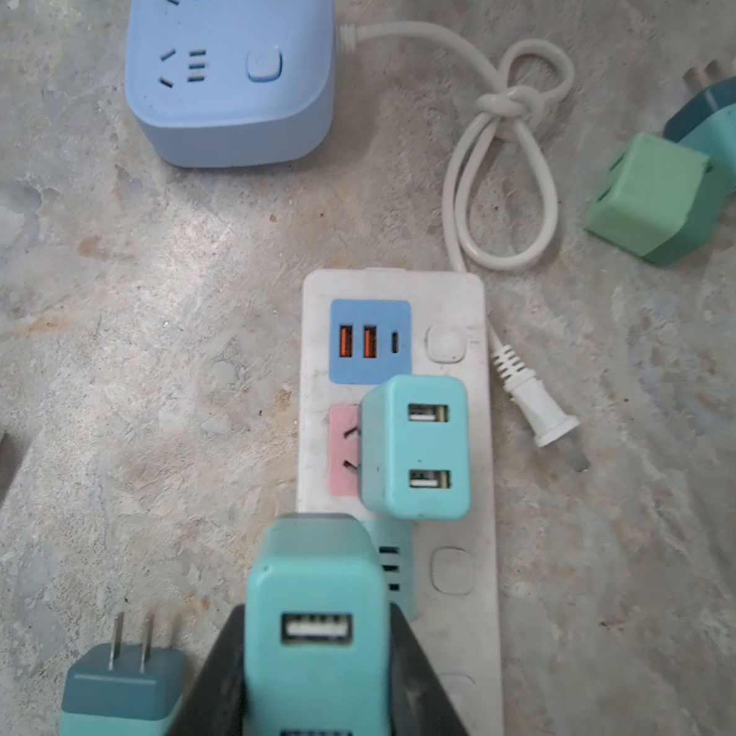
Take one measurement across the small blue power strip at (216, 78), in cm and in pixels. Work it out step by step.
Real size ≈ 10.2 cm
Endpoints: (125, 78), (333, 78)
Apparent size = 333 - 125 = 208 px
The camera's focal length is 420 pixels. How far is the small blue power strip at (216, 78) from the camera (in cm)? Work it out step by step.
Distance from the camera = focal length · real size / apparent size = 420 · 10.2 / 208 = 20.6 cm
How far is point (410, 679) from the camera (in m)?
0.065
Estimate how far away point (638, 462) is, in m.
0.208
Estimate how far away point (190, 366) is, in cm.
21.3
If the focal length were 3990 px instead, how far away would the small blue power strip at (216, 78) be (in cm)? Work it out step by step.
Distance from the camera = focal length · real size / apparent size = 3990 · 10.2 / 208 = 195.7 cm
